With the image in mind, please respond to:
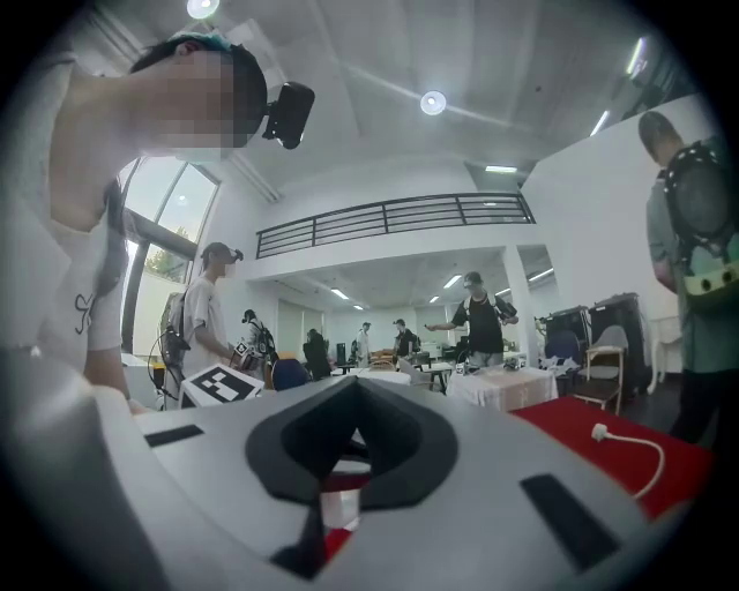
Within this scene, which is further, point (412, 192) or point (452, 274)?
point (452, 274)

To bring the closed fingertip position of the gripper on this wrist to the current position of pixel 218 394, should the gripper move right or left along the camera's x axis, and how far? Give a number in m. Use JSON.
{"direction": "left", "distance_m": 0.139}

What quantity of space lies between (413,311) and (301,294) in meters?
3.525

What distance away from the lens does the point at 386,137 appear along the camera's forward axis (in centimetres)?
305.1

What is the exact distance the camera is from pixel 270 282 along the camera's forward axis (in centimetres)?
425.3

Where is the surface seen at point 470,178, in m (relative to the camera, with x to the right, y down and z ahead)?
(2.317, -2.595, 3.145)

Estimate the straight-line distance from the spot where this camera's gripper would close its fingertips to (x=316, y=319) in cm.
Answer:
583.1

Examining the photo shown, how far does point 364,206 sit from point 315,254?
141.9 cm

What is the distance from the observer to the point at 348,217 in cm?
344.8

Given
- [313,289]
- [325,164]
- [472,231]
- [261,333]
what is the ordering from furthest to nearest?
1. [313,289]
2. [325,164]
3. [472,231]
4. [261,333]

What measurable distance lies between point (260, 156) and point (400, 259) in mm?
3917

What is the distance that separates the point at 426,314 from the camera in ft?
17.215

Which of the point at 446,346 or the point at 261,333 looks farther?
the point at 446,346

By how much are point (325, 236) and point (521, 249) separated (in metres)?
3.990

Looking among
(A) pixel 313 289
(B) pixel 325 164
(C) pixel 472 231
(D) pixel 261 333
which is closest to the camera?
(D) pixel 261 333

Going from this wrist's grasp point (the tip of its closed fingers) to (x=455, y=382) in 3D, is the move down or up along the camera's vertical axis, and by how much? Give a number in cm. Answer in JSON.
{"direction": "down", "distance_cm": 69.3}

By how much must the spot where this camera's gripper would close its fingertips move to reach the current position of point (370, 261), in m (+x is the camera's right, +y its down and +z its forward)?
(0.065, -0.661, 3.092)

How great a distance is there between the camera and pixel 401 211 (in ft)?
10.770

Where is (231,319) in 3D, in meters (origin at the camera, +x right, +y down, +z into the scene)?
(-2.730, 0.505, 2.989)

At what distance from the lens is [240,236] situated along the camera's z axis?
3.226m

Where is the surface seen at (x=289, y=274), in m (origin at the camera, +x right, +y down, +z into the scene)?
(-1.639, -0.423, 3.492)

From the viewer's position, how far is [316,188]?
3.735m

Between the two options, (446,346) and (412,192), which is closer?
(412,192)

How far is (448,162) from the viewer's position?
10.810ft

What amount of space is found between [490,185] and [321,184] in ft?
13.140

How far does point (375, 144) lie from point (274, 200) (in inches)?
112.17

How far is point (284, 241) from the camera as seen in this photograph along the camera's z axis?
3646mm
